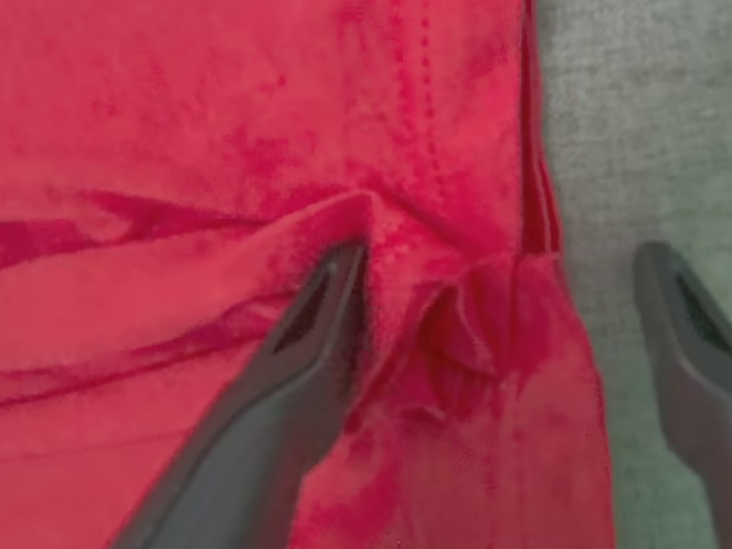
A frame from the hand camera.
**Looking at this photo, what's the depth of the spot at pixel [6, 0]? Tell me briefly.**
Roughly 11.0 cm from the viewpoint.

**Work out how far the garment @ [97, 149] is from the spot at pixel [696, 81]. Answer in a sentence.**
The distance is about 9.2 cm.

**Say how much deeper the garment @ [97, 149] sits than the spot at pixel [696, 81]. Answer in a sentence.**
It's 2.6 cm farther away.

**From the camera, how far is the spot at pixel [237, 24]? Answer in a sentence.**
It's 10.2 cm away.

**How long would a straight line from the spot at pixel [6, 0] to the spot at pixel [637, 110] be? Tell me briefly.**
Around 9.7 cm, point to point.

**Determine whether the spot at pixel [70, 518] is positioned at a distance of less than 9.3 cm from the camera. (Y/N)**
N

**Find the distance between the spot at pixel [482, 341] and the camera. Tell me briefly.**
Approximately 9.9 cm.

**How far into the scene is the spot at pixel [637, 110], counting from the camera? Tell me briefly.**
Close to 9.1 cm.

